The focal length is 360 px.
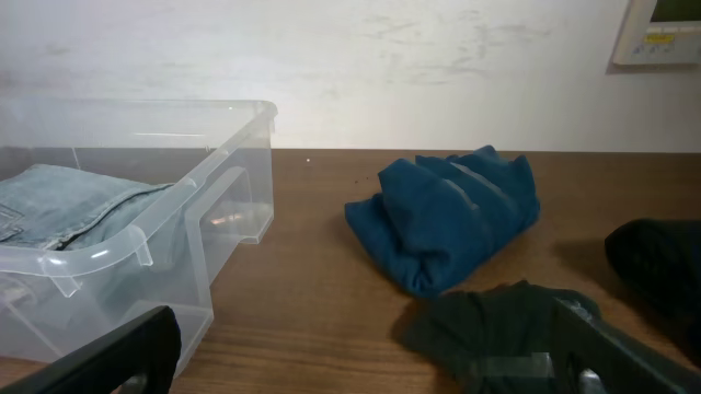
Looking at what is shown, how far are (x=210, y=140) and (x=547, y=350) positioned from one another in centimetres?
40.6

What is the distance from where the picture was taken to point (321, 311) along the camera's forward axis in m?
0.310

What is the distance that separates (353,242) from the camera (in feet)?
1.296

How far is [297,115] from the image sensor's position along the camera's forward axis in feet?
1.982

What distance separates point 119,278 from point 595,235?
45.2 centimetres

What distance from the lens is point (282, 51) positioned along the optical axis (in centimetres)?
55.4

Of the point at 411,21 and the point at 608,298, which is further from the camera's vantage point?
the point at 411,21

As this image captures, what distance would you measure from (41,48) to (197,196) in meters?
0.566

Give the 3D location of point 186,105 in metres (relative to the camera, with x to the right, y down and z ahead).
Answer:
(-0.183, -0.102, 0.402)

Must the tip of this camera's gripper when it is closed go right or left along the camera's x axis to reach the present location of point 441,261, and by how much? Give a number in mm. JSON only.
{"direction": "right", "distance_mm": 78}

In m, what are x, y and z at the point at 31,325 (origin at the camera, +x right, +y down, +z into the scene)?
(-0.195, 0.080, 0.217)

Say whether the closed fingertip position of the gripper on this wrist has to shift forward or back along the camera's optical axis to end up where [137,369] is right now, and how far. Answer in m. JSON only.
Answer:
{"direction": "back", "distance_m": 0.018}

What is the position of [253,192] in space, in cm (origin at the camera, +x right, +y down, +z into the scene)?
(-9.9, -0.4, 37.4)

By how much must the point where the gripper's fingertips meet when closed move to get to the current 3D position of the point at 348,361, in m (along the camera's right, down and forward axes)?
(0.001, 0.091, 0.172)

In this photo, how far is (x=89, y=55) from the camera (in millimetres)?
587

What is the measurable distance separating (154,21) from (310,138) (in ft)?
0.987

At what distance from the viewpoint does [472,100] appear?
0.562m

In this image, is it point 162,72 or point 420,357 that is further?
point 162,72

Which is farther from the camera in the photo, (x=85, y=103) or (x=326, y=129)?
(x=326, y=129)

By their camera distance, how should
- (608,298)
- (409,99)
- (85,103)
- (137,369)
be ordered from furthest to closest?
(409,99) → (85,103) → (608,298) → (137,369)

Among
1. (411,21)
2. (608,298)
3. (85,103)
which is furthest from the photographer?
(411,21)

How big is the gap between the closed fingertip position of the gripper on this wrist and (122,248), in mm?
154

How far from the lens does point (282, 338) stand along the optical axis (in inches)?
11.32

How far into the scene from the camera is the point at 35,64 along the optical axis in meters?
0.604

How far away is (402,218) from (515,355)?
4.97 inches

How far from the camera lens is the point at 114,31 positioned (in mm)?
563

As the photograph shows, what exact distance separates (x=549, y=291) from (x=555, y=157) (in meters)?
0.370
